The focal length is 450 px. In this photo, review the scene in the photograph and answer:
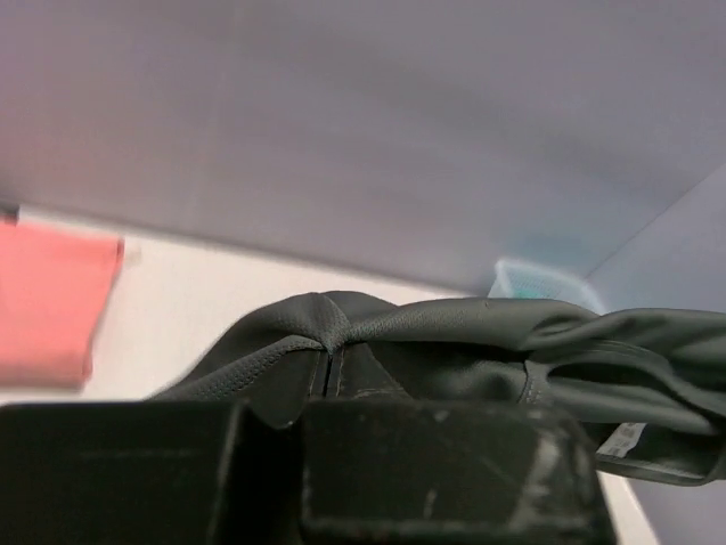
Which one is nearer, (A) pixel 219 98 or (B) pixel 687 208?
(A) pixel 219 98

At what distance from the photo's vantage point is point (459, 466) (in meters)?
0.032

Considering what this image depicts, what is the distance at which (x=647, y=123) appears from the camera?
69.6 centimetres

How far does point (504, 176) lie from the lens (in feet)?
2.379

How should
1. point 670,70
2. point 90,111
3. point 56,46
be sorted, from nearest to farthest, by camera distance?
1. point 56,46
2. point 90,111
3. point 670,70

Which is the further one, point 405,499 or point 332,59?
point 332,59

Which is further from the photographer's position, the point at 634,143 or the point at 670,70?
the point at 634,143

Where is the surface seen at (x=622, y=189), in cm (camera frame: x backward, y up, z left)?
(-79.3, 14.6, -45.8)

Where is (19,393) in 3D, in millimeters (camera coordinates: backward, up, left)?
(-467, -131, 369)

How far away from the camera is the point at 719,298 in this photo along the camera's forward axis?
75.8 centimetres

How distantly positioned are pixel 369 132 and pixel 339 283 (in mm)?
294

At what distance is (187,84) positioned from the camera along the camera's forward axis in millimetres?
532

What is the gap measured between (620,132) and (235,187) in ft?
1.953

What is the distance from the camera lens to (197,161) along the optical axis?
0.608 metres

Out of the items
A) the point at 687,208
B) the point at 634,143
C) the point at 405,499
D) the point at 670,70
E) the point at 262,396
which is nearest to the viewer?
the point at 405,499

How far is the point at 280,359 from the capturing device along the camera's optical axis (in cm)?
10.1

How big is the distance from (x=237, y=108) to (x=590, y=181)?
0.585 meters

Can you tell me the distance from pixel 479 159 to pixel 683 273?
1.493 feet

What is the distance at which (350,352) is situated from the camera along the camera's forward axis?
0.107 metres

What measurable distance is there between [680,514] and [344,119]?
83.2 cm

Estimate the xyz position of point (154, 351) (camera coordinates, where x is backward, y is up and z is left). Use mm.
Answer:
(-580, -104, 275)

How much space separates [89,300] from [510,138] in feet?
2.045

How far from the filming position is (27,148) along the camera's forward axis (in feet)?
1.812
